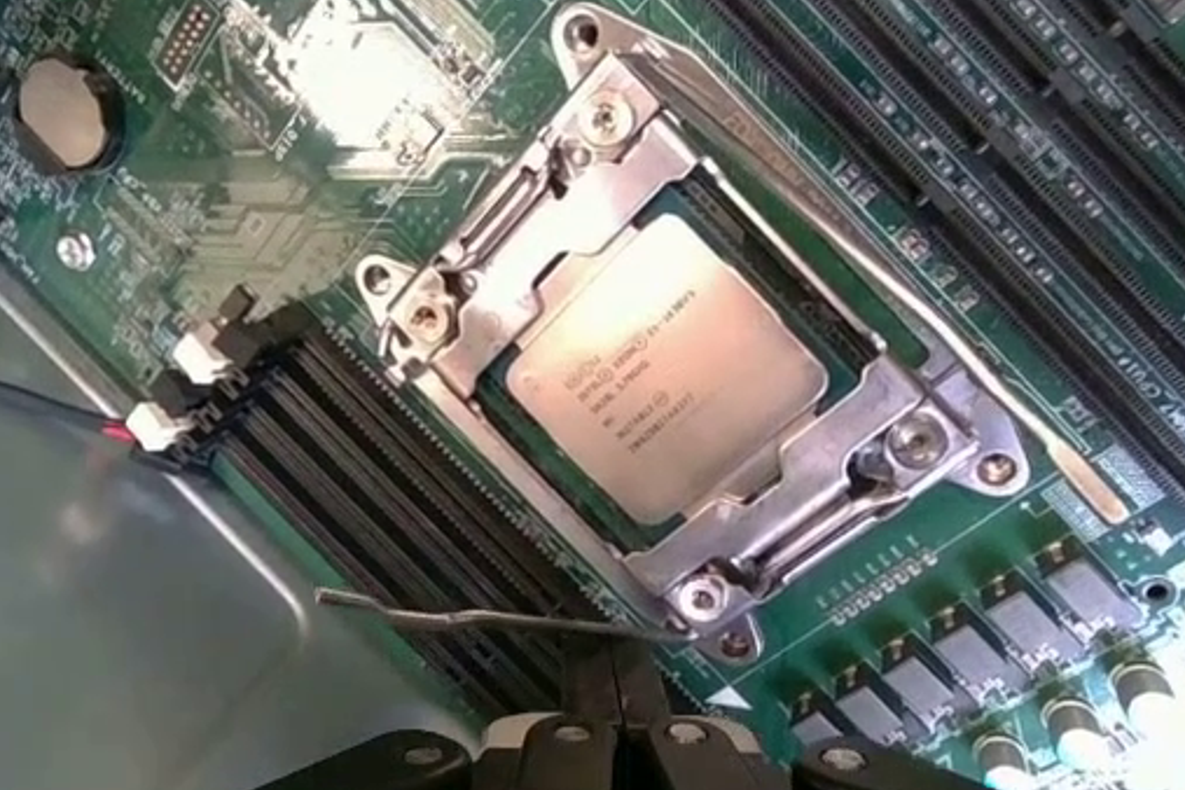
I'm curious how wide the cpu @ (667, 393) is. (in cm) 4.3 cm
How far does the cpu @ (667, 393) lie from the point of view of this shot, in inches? 6.0 in
